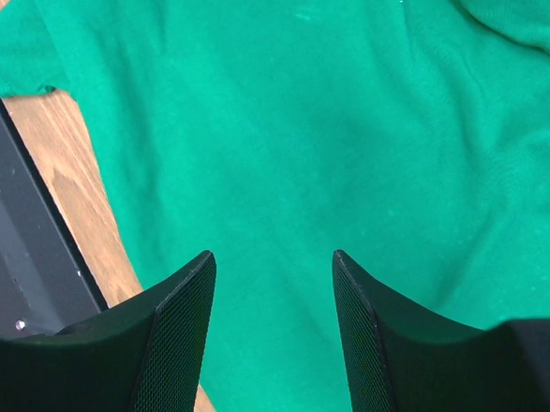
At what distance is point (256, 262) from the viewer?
250 millimetres

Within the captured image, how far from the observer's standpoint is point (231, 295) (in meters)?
0.258

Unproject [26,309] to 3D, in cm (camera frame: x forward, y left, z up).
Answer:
(31.8, 21.3, -8.9)

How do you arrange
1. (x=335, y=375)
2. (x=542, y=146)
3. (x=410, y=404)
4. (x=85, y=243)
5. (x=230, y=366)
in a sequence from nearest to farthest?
(x=410, y=404)
(x=542, y=146)
(x=335, y=375)
(x=230, y=366)
(x=85, y=243)

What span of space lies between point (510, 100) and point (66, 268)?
33.5 centimetres

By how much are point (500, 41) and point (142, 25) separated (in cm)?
22.6

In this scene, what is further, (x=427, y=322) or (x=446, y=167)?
(x=446, y=167)

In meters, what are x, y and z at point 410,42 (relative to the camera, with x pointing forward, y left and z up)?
(0.208, -0.078, 0.094)

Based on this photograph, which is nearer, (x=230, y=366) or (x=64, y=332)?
(x=64, y=332)

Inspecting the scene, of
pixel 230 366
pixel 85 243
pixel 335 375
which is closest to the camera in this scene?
pixel 335 375

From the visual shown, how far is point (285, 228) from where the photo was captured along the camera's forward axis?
0.793 ft

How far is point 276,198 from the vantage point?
0.792ft

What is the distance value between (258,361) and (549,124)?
9.08 inches

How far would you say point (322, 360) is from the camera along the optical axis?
24.2 cm

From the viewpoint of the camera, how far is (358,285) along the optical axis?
0.104m

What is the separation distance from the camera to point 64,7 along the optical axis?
0.824 ft

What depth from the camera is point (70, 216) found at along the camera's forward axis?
297 millimetres

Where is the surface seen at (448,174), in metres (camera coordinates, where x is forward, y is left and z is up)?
(0.210, -0.101, 0.018)

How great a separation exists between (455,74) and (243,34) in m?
0.132

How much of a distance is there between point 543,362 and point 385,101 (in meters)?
0.204

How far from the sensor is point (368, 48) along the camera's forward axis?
0.216 meters

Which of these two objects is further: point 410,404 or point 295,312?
point 295,312

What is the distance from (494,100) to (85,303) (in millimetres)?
324
